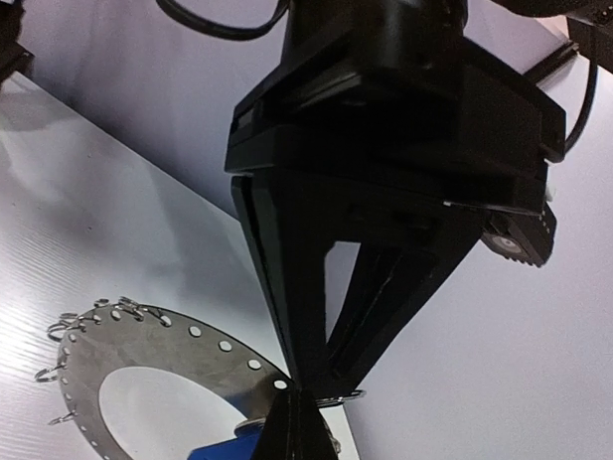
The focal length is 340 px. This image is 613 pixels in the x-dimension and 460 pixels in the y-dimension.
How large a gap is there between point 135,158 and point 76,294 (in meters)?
0.29

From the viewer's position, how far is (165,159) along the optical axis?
0.58 m

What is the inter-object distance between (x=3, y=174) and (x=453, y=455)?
0.76 metres

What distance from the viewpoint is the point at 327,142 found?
0.07m

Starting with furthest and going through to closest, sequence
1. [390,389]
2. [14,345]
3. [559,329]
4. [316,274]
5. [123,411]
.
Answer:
[390,389] > [559,329] > [123,411] > [14,345] > [316,274]

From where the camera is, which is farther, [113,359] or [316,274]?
[113,359]

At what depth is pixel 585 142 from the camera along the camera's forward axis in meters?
0.54

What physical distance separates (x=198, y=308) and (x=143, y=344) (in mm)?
346

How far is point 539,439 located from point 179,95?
2.689 feet

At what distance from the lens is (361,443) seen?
0.56 metres

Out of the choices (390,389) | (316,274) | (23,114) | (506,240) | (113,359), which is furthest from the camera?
(390,389)

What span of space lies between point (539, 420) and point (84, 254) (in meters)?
0.69

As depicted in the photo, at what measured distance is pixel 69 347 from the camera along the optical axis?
0.11 metres

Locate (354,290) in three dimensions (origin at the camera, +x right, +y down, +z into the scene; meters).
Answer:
(0.017, 0.021, 0.117)

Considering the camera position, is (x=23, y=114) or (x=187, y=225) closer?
(x=23, y=114)

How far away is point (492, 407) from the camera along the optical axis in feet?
1.51

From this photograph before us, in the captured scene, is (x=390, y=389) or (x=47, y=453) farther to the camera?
(x=390, y=389)

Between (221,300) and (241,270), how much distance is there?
112 mm

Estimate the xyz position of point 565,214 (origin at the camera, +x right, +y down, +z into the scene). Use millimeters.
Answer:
(500, -31, 525)

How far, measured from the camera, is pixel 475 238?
9.3 cm

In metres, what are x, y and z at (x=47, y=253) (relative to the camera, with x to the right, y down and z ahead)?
(-0.261, 0.024, 0.274)

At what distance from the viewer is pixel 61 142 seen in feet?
1.20

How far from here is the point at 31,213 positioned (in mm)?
278
